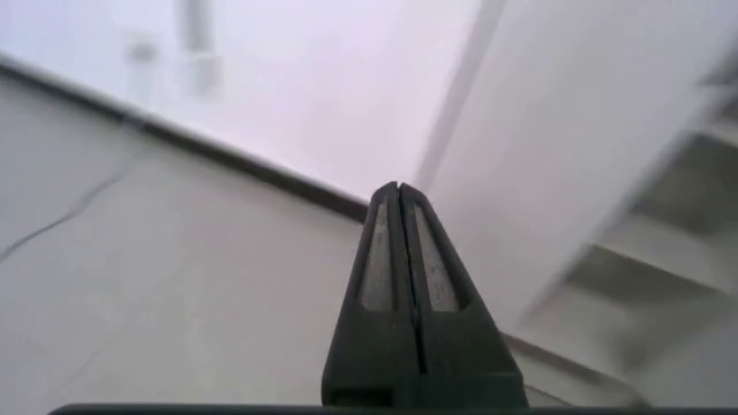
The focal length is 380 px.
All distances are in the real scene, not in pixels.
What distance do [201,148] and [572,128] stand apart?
76.5cm

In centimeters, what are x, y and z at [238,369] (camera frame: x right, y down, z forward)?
(-21.2, 26.0, 60.9)

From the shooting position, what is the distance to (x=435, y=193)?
1.646 feet

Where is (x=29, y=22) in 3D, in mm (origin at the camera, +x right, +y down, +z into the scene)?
(-743, -417, 813)

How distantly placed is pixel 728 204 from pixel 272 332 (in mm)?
730

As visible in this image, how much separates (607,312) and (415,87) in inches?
20.47

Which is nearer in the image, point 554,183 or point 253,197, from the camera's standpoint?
point 554,183

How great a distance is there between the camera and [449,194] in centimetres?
49.7

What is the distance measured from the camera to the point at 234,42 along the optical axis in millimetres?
708

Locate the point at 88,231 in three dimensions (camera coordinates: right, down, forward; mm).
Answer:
(-552, 39, 730)

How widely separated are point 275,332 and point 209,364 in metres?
0.115

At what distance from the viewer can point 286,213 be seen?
83.5cm

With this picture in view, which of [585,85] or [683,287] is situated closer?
[585,85]

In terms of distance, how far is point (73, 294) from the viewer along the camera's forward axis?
64.6cm

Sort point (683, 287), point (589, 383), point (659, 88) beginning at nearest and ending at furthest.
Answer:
point (659, 88)
point (683, 287)
point (589, 383)

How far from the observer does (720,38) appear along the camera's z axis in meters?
0.328

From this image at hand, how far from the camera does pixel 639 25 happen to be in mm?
338

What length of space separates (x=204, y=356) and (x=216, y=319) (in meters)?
0.066

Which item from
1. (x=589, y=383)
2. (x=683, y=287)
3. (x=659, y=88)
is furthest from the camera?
(x=589, y=383)

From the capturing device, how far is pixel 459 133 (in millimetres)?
443

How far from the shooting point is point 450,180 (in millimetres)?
485

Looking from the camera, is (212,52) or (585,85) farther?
(212,52)

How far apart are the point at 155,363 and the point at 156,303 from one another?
107mm
